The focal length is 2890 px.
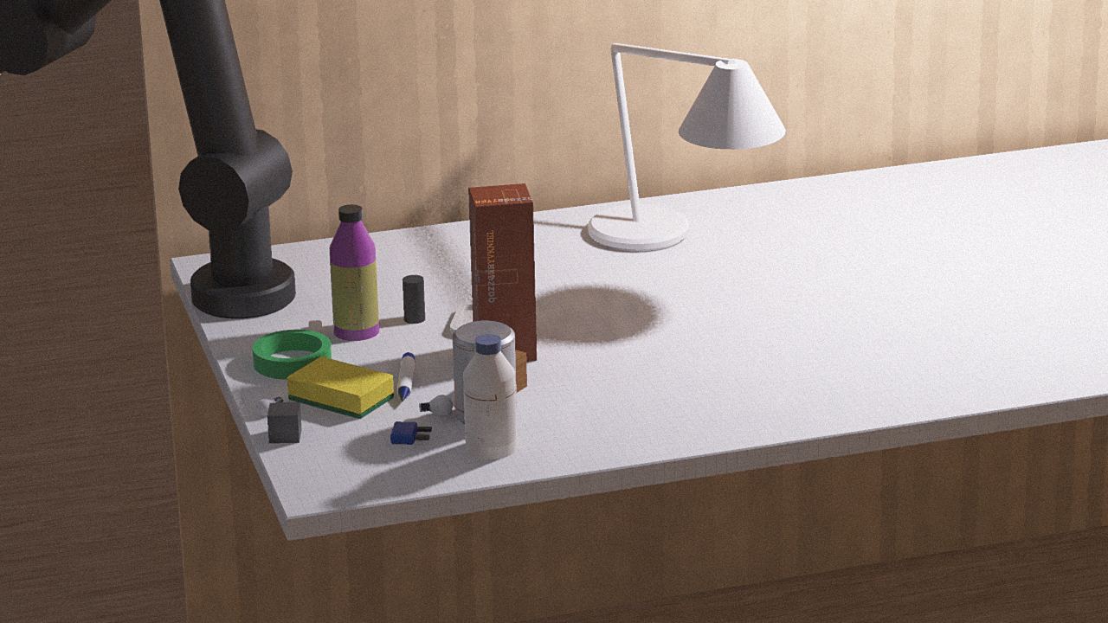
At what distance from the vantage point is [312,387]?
347.2 centimetres

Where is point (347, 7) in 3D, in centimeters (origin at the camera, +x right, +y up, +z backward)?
(-27.8, 40.9, -388.1)

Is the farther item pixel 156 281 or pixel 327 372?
pixel 156 281

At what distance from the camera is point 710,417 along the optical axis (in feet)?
11.27

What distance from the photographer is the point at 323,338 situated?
3.61 metres

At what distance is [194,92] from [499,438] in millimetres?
654

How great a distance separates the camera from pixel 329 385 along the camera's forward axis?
136.45 inches

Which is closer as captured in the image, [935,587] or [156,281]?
[935,587]

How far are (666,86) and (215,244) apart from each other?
0.72m

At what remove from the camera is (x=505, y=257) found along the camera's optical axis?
3.53 meters

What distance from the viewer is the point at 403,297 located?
3.70m

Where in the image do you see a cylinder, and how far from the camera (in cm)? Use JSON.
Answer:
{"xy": [414, 298], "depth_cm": 368.8}

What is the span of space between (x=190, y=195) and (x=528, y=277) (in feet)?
1.54

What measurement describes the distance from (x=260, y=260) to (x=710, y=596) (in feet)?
3.38

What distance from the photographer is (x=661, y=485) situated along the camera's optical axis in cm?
431.3

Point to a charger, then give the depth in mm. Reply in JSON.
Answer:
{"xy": [408, 433], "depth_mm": 3383}

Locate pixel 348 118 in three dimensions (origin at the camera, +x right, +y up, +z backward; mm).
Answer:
(-281, 263, -3944)

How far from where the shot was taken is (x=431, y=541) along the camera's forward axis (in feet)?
13.90

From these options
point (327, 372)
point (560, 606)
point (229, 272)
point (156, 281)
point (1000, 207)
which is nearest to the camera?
point (327, 372)
